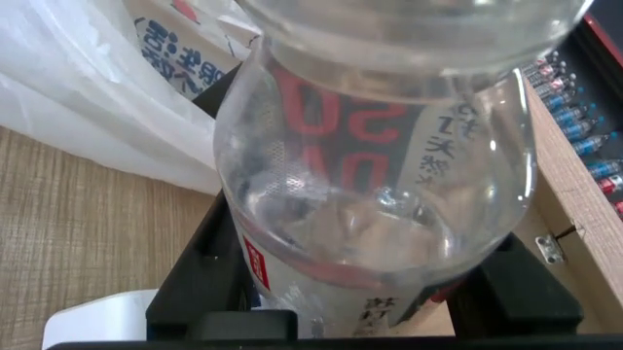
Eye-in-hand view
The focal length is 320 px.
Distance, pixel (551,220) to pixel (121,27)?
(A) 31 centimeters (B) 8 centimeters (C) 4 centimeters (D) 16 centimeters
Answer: (A)
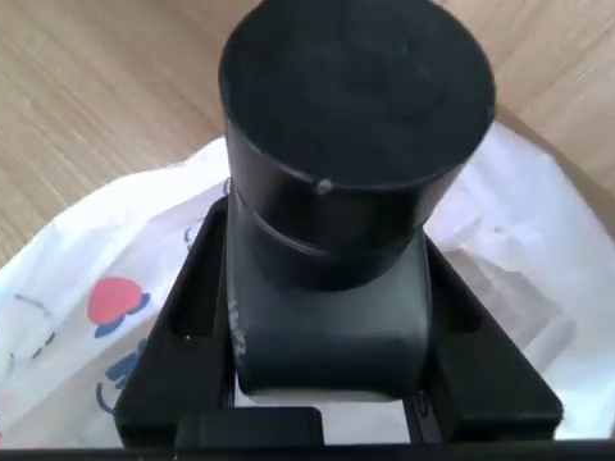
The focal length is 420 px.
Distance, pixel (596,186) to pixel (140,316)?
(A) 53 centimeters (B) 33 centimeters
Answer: (B)
